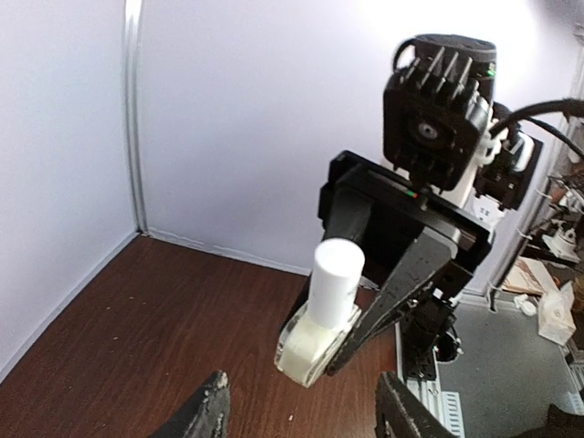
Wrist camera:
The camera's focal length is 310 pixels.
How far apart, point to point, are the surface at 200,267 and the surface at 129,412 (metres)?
0.389 meters
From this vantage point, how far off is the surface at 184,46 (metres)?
0.577 meters
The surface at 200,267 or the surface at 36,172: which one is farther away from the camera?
the surface at 200,267
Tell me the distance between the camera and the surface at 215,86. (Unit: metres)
0.614 meters
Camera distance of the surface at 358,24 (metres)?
0.501 meters
